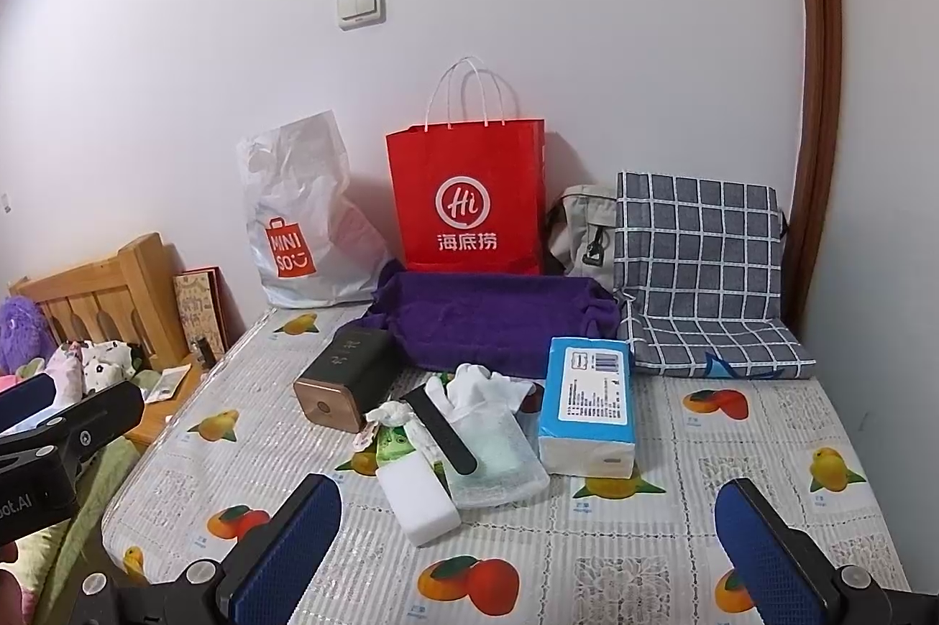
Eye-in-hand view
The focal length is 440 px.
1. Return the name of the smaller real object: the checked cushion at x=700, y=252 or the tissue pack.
The tissue pack
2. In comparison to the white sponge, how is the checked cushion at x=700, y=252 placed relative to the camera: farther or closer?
Farther
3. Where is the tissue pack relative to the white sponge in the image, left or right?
Right
